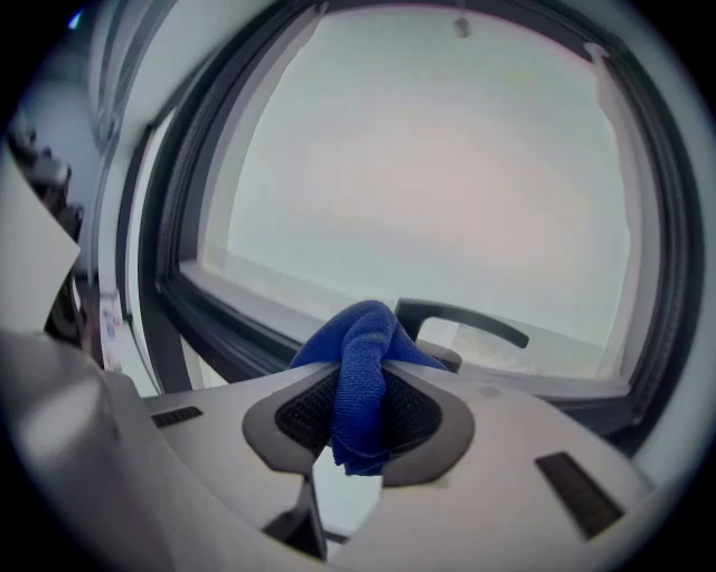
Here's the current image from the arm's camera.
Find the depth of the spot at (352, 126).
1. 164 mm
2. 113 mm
1. 164 mm
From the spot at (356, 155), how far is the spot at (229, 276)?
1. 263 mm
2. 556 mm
1. 263 mm
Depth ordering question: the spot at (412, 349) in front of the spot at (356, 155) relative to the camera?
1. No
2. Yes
2. Yes
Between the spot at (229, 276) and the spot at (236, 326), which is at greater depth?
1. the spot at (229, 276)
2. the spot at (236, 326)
1. the spot at (229, 276)
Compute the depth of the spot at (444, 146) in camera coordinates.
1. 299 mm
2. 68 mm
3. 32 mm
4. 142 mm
4. 142 mm
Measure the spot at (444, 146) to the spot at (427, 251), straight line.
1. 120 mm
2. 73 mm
1. 120 mm
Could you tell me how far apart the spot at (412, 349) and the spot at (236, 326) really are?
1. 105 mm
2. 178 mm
2. 178 mm
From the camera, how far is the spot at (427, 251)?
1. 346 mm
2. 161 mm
2. 161 mm
